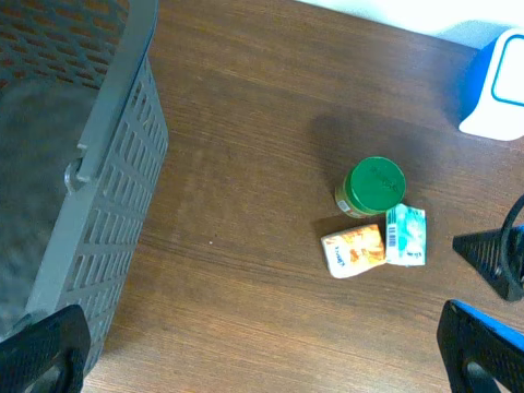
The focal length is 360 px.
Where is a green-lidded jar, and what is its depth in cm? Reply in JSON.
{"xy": [370, 191], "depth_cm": 42.0}
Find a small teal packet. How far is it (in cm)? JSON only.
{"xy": [404, 217], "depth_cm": 45.8}
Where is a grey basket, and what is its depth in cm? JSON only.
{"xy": [43, 132], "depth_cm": 48.4}
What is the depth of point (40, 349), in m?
0.078
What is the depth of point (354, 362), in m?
0.467
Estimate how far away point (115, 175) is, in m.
0.291
